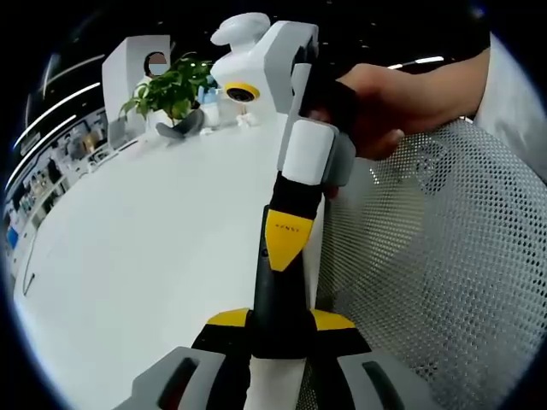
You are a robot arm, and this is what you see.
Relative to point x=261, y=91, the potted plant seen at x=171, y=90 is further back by 0.297 meters.
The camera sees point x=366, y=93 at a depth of 0.077 meters.
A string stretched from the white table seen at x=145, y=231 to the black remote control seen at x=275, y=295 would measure 0.195 meters.
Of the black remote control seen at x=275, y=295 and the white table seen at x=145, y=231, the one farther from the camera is the white table.
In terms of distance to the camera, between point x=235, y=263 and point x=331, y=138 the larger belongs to point x=235, y=263.
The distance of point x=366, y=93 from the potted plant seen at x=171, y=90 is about 0.641 meters.
